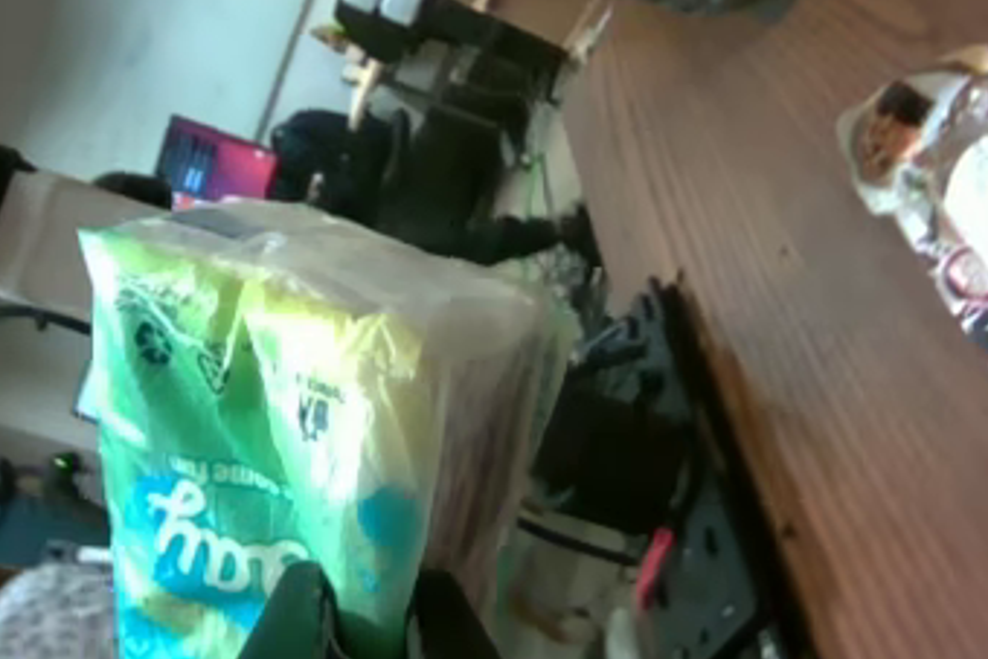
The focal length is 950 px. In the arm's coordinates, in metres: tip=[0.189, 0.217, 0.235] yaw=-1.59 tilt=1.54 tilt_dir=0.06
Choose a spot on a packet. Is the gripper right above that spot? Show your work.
Packet: pixel (257, 454)
Going straight down, the gripper lands: right of the image
Offset right in the image ≈ 0.005 m (measured parallel to the ground, though from here the point appears left of the landing spot)
Offset up in the image ≈ 0.011 m
Image right, in the arm's axes = (cos(yaw), sin(yaw)) = (cos(-1.59), sin(-1.59)) = (-0.019, -1.000)
Image up, in the arm's axes = (-sin(yaw), cos(yaw)) = (1.000, -0.019)
Move = offset right · image right + offset up · image up = 0.005 · (-0.019, -1.000) + 0.011 · (1.000, -0.019) = (0.011, -0.005) m
New position = tip + move = (0.189, 0.217) + (0.011, -0.005) = (0.200, 0.212) m
Distance to move = √(0.011² + (-0.005)²) = 0.012 m
Lined up (within 0.02 m)? 0.012 < 0.02, so yes
